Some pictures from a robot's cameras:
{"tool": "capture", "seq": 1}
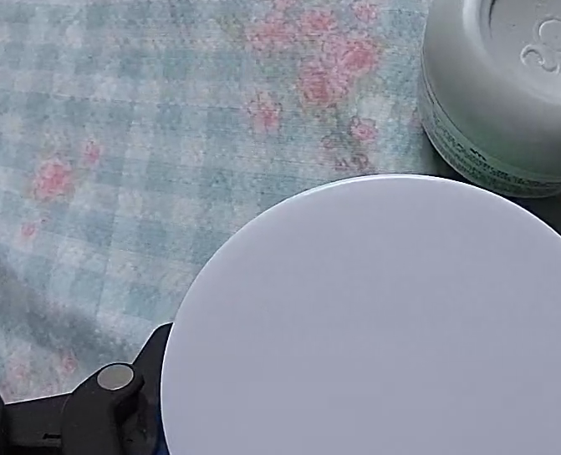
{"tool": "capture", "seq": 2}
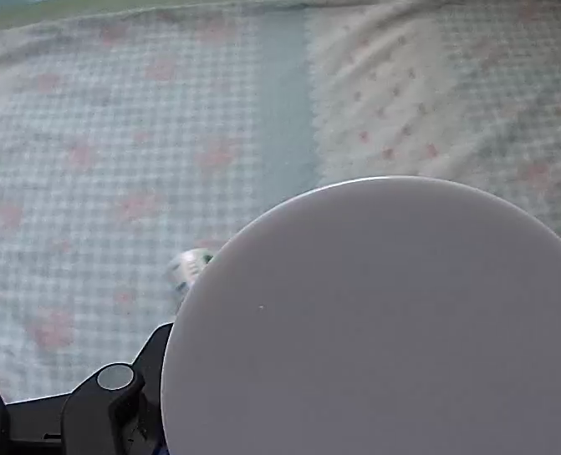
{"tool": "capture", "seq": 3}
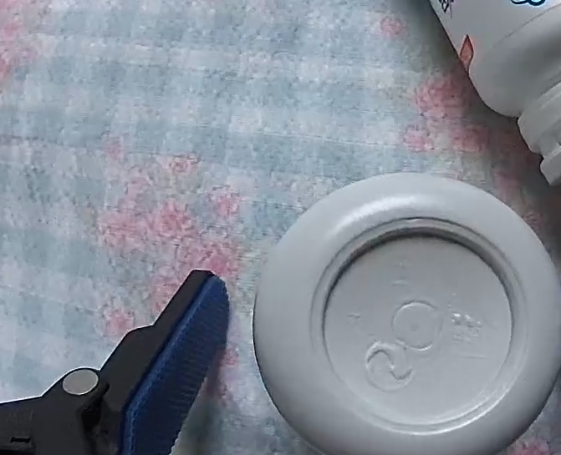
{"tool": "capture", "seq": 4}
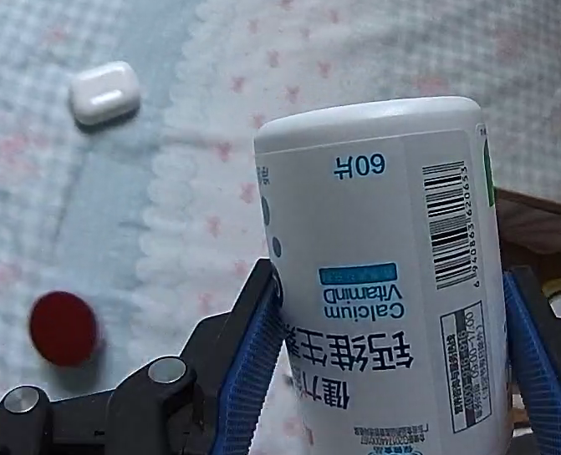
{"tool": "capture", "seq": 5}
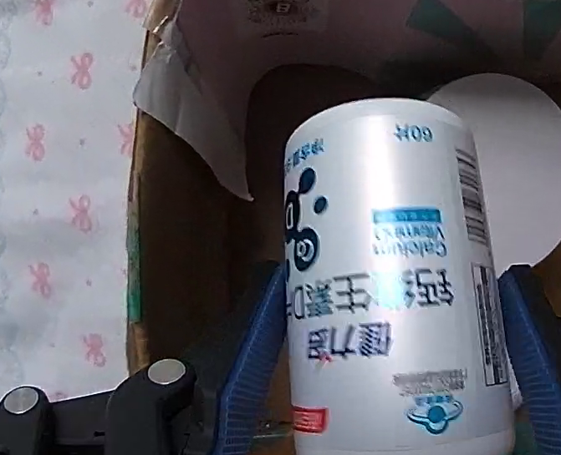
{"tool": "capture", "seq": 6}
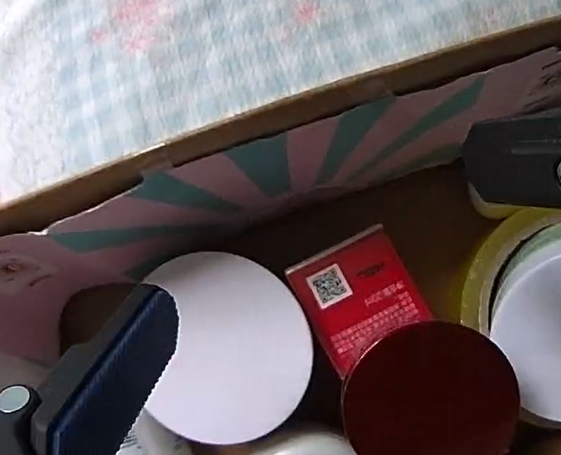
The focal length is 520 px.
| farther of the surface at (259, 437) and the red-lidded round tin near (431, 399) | the surface at (259, 437) |
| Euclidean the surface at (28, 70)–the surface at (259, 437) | 23.3 centimetres |
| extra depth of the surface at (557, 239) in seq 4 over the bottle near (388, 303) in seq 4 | 32.8 centimetres |
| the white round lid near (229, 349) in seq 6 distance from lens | 17.4 centimetres |
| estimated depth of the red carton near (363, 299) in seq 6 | 18.7 centimetres |
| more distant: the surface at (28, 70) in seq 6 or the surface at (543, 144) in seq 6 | the surface at (28, 70) in seq 6 |
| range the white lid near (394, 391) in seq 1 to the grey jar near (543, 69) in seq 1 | 6.8 centimetres |
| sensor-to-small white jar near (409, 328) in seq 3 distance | 8.1 centimetres |
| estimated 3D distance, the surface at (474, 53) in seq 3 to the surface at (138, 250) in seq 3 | 9.8 centimetres |
